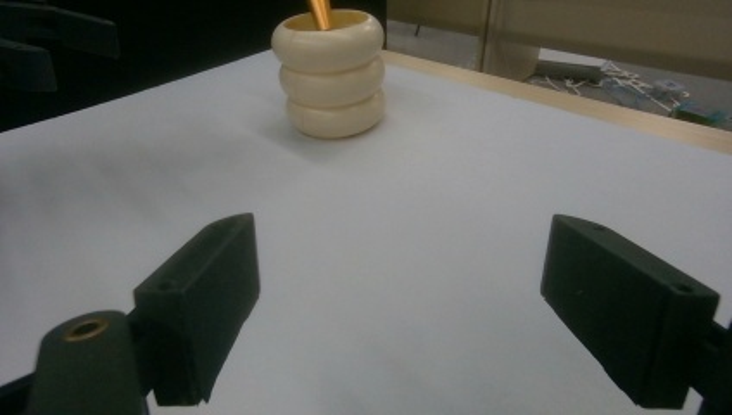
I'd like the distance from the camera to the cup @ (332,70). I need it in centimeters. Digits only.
32.6
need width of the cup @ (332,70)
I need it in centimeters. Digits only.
9.7
